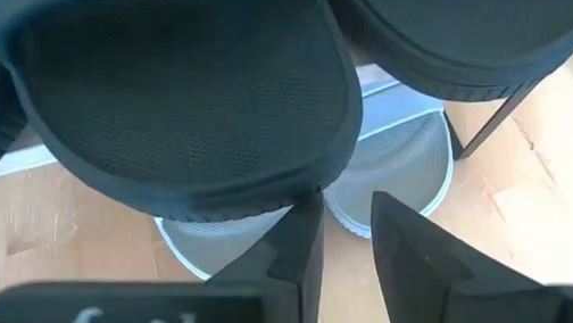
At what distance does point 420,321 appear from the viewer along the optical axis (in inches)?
2.81

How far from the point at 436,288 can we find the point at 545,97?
28.5cm

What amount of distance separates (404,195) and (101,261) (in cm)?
20.3

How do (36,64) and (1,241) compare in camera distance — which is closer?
(36,64)

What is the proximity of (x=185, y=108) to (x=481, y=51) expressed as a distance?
0.080 metres

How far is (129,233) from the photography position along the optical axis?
0.259 metres

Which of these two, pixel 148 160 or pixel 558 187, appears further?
pixel 558 187

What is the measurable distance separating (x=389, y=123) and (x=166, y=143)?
164 millimetres

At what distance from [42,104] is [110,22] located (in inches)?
0.95

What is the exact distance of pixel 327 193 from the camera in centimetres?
24.2

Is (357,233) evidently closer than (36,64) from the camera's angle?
No

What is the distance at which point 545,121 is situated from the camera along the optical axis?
26.7cm

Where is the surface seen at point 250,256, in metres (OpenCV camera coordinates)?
(-0.006, 0.017, 0.068)

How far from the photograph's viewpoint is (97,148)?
3.32 inches

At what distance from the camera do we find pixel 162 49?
90 mm

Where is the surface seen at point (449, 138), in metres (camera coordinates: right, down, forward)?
(0.111, -0.016, 0.244)

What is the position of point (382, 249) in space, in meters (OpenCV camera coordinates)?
(0.025, 0.022, 0.094)

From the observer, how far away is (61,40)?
0.089 metres

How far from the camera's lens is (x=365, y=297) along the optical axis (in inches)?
9.17

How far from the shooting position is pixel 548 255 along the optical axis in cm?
23.2

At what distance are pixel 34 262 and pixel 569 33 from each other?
1.017 ft
